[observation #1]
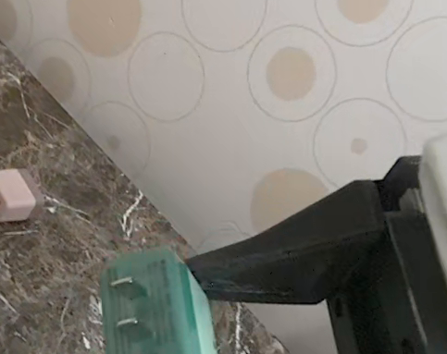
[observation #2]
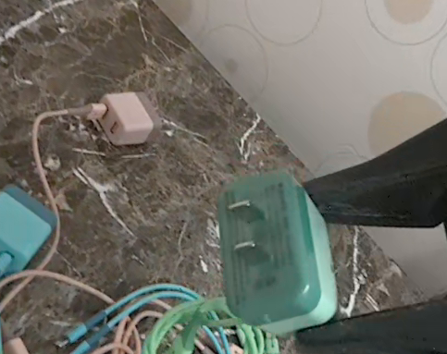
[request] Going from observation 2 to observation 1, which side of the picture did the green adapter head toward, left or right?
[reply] left
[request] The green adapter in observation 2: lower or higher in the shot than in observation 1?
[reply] higher
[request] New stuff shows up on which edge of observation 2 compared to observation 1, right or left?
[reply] left
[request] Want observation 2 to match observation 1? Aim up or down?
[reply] up
